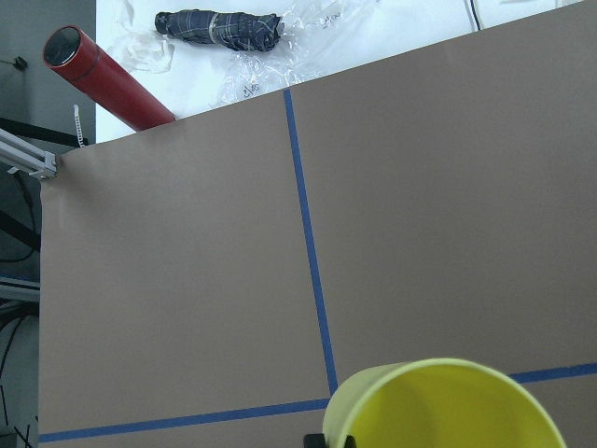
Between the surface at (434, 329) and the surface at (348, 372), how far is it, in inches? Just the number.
4.1
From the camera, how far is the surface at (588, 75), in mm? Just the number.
484
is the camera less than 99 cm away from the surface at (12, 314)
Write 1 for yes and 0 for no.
0
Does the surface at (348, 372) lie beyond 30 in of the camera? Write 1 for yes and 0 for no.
0
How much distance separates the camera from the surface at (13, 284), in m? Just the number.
1.250
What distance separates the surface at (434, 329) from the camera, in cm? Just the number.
46.1
